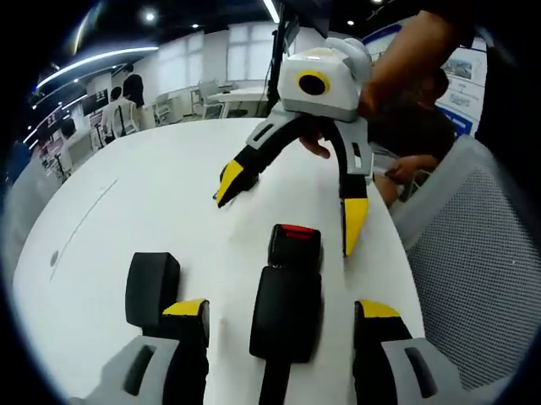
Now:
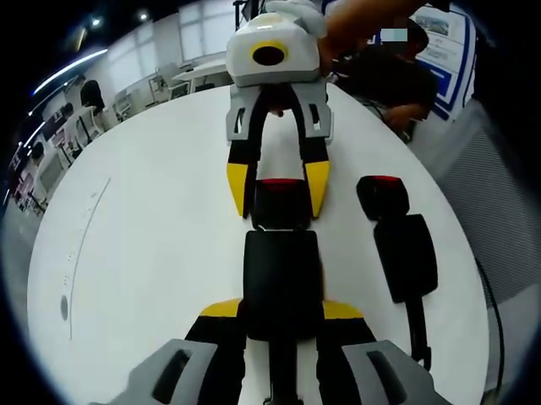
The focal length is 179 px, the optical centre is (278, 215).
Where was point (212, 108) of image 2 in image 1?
[213, 140]
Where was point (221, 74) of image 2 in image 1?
[257, 103]
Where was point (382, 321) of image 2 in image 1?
[235, 360]
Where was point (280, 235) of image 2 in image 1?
moved
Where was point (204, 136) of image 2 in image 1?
[190, 164]
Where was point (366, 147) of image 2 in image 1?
[323, 195]
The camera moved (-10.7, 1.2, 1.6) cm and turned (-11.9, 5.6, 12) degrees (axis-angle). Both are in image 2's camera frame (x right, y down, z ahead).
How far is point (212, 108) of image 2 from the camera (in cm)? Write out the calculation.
Match in image 1: (213, 140)
Lens distortion: too large to triangulate
Depth by eye ~ 34.5 cm
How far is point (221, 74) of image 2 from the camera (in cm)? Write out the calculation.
Match in image 1: (257, 103)
Lens distortion: too large to triangulate
Depth by eye ~ 177.5 cm
